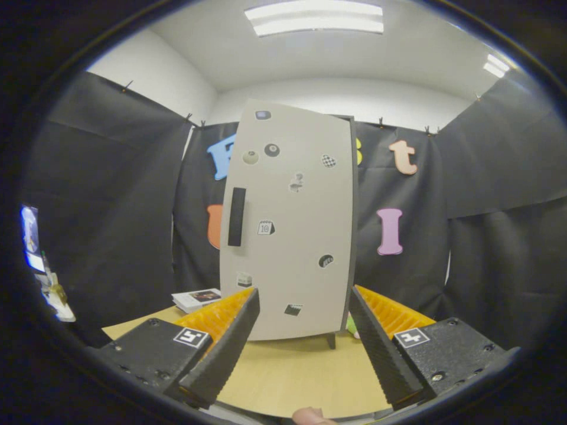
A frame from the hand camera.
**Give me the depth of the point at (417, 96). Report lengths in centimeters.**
121.9 cm

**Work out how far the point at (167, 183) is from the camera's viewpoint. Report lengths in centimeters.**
113.4 cm

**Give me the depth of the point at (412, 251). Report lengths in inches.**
36.1 in

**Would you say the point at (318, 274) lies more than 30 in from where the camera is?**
nope

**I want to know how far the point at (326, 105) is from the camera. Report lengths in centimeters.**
143.7 cm

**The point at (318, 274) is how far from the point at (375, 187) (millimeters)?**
869 mm

